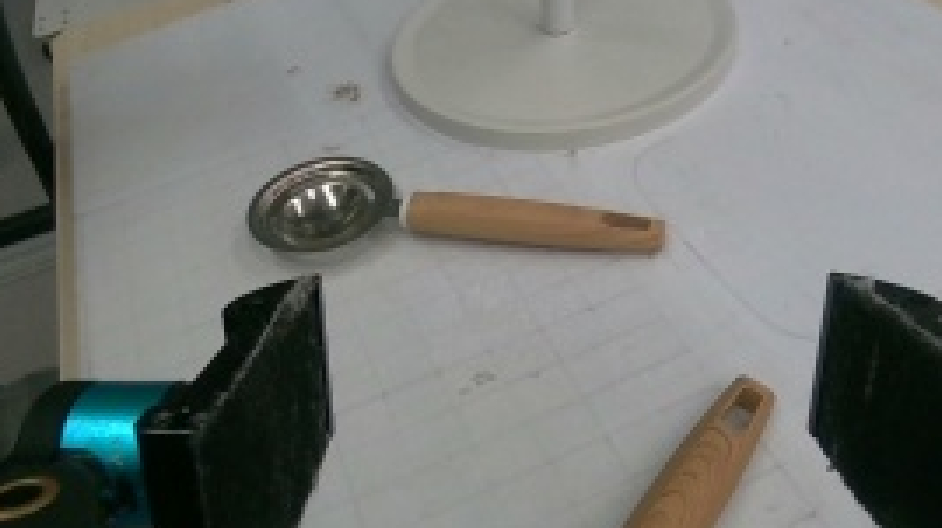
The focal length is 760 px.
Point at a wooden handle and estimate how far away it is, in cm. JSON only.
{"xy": [446, 215], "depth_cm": 35.3}
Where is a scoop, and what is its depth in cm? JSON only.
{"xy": [320, 204], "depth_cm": 38.6}
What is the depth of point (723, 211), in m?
0.356
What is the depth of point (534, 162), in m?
0.399
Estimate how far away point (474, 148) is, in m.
0.414
